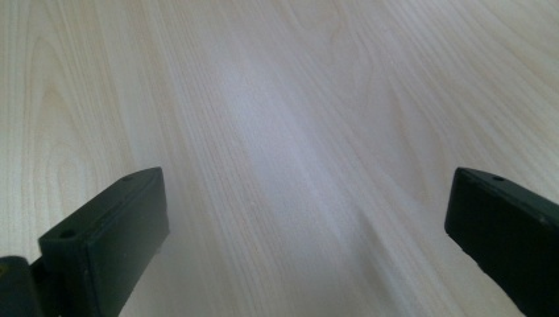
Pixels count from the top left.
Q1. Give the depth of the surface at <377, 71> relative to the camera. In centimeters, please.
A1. Looks like 17.4cm.

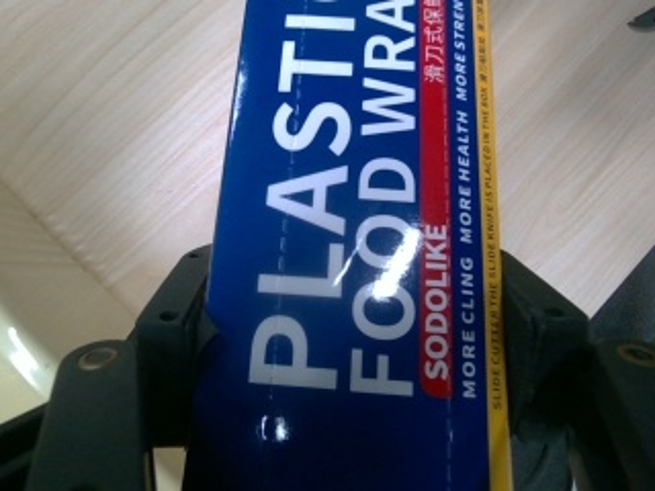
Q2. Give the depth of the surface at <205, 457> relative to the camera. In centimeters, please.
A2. Looks like 7.4cm.

